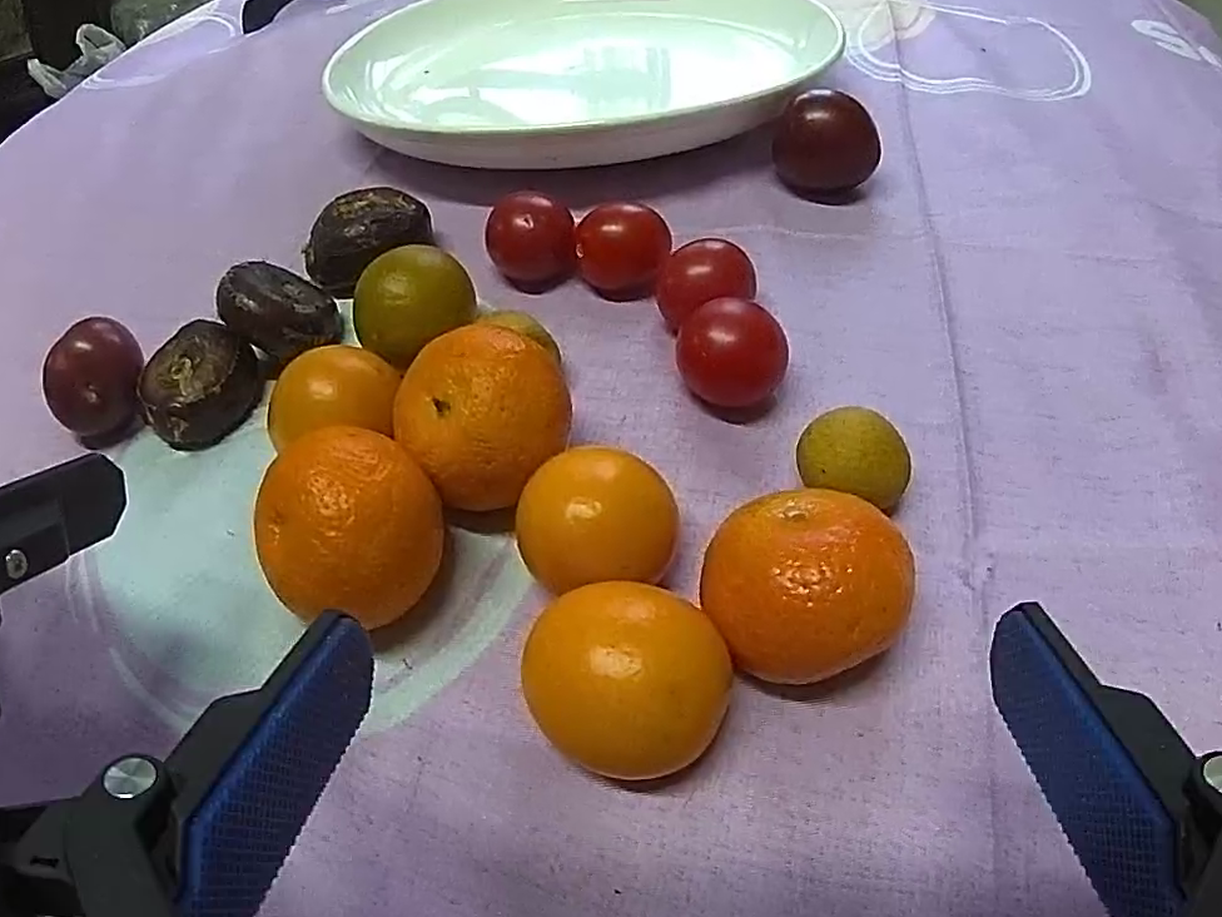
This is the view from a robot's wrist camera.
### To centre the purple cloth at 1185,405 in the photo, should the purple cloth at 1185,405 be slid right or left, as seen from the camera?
left

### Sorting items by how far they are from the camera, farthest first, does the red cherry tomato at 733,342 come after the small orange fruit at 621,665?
no

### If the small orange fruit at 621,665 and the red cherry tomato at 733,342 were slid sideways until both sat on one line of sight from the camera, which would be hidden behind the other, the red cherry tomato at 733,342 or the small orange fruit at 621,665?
the red cherry tomato

